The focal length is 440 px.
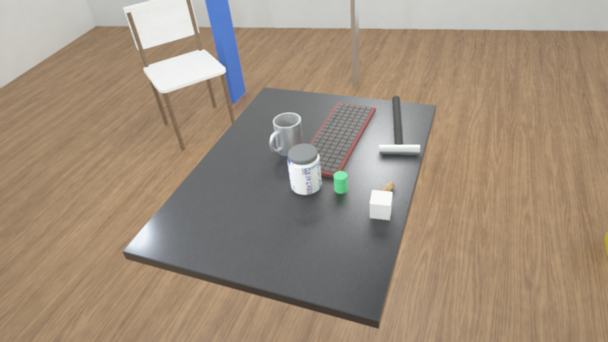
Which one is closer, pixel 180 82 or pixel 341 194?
pixel 341 194

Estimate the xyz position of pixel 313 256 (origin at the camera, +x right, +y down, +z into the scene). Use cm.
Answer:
(2.2, 19.1, 97.7)

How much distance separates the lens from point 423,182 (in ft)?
8.13

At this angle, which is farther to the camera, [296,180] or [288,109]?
[288,109]

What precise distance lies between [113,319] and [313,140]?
1331mm

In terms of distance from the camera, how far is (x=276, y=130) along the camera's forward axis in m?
1.23

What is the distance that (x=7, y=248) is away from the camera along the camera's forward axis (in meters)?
2.37

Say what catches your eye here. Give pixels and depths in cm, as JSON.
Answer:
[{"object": "cylinder", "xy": [340, 182], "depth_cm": 110.4}, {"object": "jar", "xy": [304, 169], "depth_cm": 107.6}, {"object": "mug", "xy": [286, 134], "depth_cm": 122.3}, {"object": "keyboard", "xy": [340, 136], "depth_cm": 129.8}]

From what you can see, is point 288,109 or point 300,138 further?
point 288,109

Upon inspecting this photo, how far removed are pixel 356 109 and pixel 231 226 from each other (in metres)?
0.58

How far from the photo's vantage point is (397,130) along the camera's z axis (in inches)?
50.37

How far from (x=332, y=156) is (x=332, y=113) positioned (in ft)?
0.73

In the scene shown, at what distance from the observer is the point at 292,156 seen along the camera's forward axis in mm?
1082

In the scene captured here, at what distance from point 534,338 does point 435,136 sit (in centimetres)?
139.6

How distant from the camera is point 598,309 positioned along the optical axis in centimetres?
178.8

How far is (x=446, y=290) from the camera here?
1920mm

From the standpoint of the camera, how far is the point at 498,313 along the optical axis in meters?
1.82

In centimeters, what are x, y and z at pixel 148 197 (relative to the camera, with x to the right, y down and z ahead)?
(-91.6, 15.8, 258.5)
